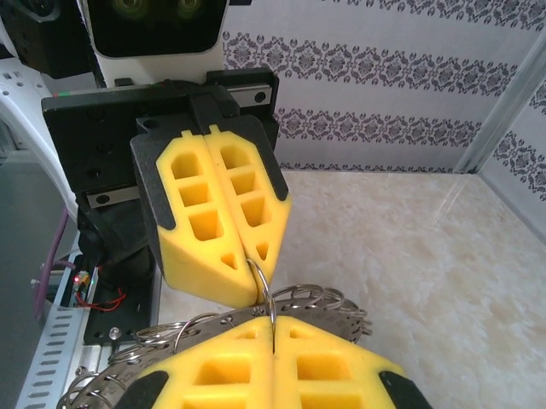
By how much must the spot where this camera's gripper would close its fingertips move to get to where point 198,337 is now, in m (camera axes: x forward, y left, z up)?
(0.025, 0.027, -0.010)

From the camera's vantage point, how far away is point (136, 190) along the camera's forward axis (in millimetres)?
168

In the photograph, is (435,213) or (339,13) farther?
(435,213)

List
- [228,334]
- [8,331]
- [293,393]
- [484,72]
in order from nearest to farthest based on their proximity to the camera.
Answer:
[293,393] → [228,334] → [8,331] → [484,72]

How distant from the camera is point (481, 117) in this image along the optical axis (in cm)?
77.0

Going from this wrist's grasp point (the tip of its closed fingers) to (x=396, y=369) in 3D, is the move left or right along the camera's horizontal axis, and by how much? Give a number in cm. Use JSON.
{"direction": "right", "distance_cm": 2.3}

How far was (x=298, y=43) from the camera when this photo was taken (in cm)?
59.2

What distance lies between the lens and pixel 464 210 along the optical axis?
68.6 centimetres

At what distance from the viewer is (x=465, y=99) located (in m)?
0.730

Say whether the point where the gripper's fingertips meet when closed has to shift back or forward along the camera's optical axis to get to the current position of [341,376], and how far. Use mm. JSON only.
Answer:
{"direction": "back", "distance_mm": 24}

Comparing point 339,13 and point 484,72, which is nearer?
point 339,13

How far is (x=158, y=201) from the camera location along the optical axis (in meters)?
0.111

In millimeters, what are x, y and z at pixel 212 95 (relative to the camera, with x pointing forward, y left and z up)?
(141, 25, 47)

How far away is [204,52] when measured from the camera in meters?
0.140

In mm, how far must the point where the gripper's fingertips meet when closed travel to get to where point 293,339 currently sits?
18

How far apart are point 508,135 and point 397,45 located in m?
0.366

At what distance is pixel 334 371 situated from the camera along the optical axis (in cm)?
7.2

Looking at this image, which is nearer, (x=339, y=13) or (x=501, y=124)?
(x=339, y=13)

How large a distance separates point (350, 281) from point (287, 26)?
437mm

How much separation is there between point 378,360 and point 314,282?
44.1 centimetres

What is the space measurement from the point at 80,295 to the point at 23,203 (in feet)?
0.709

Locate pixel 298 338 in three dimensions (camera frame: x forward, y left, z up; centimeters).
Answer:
(8.0, -0.6, -3.1)

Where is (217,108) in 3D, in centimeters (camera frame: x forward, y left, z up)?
(13.6, 2.3, 4.0)

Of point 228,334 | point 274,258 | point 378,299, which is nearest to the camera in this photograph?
point 228,334

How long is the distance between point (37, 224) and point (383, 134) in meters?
0.686

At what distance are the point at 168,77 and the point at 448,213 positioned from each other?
660 mm

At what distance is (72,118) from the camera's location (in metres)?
0.121
